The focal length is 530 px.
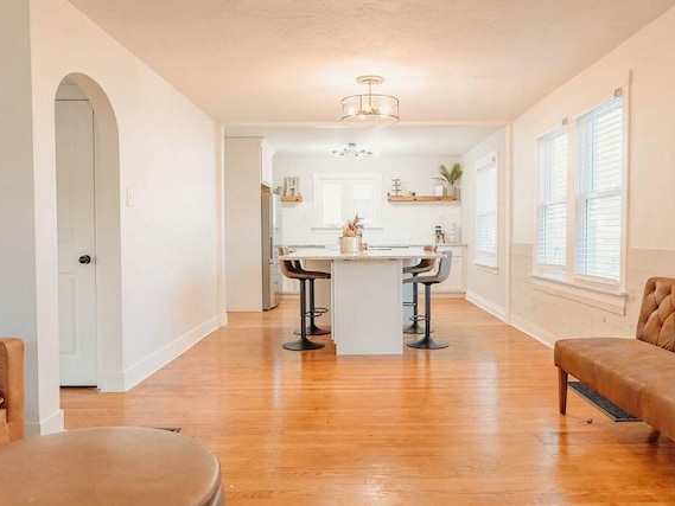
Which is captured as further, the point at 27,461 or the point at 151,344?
the point at 151,344

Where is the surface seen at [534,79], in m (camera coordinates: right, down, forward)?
(1.70, -1.49, 4.48)

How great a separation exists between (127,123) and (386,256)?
2.30 metres

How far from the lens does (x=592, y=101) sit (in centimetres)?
409

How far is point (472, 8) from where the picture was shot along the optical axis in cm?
308

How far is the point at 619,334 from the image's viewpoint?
3699 mm

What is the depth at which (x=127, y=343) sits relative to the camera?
12.4 ft

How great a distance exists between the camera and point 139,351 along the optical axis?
398 centimetres

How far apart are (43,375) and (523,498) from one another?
2407mm

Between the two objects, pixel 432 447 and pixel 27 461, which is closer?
pixel 27 461

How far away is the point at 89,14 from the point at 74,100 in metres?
0.73

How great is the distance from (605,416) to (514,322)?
10.2 feet

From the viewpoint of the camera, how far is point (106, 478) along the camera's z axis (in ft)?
4.01

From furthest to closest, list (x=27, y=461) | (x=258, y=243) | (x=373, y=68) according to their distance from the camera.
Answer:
(x=258, y=243), (x=373, y=68), (x=27, y=461)

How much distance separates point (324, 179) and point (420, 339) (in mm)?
4528

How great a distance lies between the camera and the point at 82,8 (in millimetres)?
3147

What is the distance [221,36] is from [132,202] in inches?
52.3

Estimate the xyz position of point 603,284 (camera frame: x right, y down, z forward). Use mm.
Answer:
(2024, 244, 3944)

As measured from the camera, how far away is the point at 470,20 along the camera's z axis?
3248mm

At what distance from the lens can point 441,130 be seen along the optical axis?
681 cm

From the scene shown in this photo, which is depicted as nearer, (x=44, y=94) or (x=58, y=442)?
(x=58, y=442)

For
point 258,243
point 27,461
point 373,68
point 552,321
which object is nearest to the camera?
point 27,461

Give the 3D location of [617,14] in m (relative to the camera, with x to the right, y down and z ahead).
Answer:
(1.71, -1.46, 3.16)
